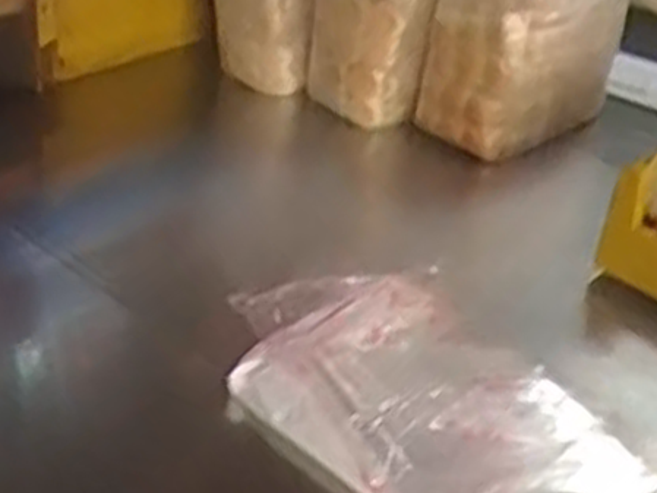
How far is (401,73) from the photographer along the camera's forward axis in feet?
4.155

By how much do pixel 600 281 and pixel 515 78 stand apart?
0.855ft

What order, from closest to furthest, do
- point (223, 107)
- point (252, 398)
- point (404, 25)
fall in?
point (252, 398)
point (404, 25)
point (223, 107)

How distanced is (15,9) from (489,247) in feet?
1.970

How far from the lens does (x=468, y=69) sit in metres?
1.232

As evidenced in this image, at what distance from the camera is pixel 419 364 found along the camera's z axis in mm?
843

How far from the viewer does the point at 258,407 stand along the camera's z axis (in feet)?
2.810

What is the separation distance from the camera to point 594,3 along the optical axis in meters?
1.230

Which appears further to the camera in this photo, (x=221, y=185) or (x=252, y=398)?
(x=221, y=185)

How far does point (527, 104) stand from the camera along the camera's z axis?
1210mm

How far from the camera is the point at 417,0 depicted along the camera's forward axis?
121.0 cm

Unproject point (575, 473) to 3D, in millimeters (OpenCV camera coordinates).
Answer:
(188, 172, 847)

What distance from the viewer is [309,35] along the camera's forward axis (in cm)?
131.1

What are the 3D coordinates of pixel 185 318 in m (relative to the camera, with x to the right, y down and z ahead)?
(-0.201, 0.100, 1.545)

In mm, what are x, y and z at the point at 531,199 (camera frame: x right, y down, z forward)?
(233, -54, 1259)

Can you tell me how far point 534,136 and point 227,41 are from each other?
0.384 metres

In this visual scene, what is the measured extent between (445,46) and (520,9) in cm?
10.5

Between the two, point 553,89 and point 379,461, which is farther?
point 553,89

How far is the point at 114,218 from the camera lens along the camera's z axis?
1.376 m

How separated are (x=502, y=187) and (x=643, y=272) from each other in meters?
0.261

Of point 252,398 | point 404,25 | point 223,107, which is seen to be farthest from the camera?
point 223,107

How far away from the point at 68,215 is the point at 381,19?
45.4 centimetres

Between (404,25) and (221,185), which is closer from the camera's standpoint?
(404,25)
